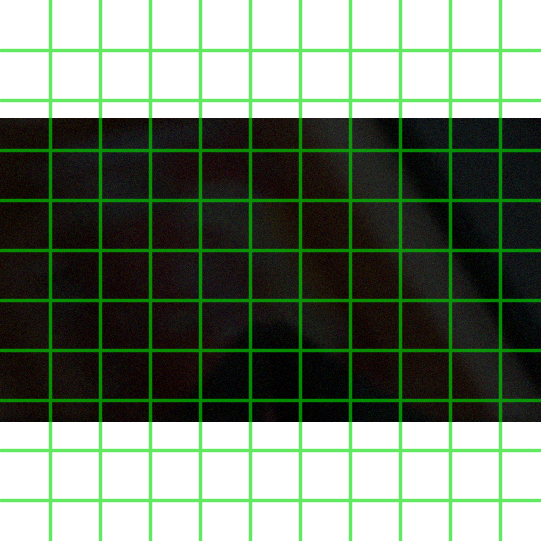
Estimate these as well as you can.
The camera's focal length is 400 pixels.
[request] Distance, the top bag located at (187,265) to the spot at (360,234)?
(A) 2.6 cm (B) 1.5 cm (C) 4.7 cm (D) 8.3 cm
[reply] D
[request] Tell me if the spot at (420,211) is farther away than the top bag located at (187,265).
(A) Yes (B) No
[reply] A
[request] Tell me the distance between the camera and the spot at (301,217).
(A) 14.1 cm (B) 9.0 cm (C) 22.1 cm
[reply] C
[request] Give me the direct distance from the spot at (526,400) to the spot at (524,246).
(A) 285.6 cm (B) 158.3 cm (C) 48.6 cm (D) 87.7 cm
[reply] B
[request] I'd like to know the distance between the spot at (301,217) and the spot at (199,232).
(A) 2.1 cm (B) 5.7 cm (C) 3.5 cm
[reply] B
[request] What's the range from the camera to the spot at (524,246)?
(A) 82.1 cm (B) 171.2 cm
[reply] B
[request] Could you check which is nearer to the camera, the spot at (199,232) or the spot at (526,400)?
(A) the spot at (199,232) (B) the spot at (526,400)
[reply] A
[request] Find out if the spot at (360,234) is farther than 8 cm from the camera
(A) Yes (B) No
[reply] A
